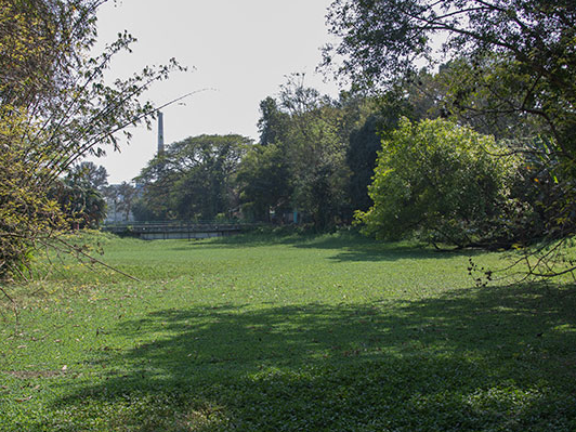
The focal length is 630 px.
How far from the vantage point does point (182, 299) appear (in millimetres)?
13758

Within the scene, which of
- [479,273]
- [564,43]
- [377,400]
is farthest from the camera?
[479,273]

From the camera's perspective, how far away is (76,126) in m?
11.5

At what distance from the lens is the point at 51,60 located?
8.69 m

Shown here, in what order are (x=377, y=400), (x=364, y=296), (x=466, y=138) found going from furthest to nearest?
(x=466, y=138) → (x=364, y=296) → (x=377, y=400)

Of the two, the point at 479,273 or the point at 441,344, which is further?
the point at 479,273

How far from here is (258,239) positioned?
45326 millimetres

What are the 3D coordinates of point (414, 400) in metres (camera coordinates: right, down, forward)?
(1.09, 1.59, 5.43)

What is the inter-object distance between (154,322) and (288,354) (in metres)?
3.83

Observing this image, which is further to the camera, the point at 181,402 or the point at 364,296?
the point at 364,296

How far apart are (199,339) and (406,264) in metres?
13.9

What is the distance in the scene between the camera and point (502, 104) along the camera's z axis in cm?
713

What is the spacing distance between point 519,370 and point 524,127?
4636 mm

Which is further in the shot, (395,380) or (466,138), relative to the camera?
(466,138)

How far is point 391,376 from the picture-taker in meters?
6.11

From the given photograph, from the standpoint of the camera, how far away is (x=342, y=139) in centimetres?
5427

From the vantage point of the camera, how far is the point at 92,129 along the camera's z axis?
11203 mm

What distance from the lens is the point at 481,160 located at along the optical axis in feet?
89.2

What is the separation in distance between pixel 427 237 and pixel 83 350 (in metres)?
21.7

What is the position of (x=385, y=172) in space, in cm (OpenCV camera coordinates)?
(469, -207, 3022)

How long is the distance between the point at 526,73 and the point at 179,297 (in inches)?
361

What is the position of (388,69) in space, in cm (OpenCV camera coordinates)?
(199, -291, 1259)

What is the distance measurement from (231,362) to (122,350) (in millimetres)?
1755
